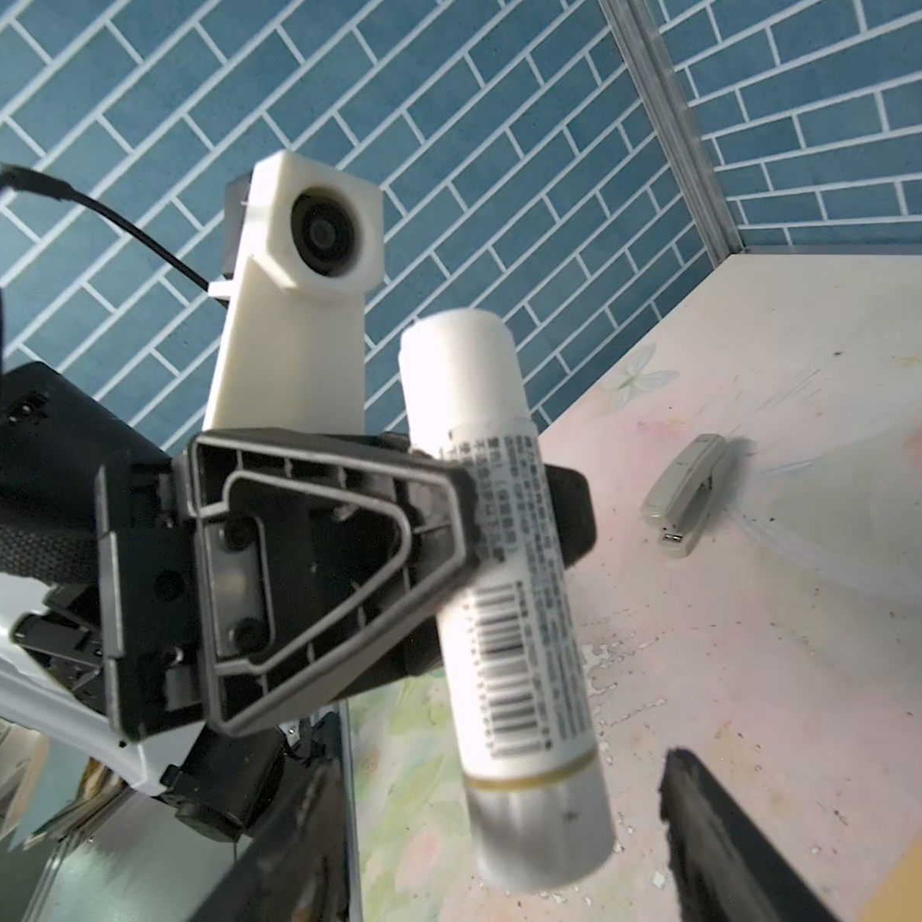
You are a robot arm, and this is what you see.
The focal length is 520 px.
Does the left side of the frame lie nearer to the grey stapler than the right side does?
No
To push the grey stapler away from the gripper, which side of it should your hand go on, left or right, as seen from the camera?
Left
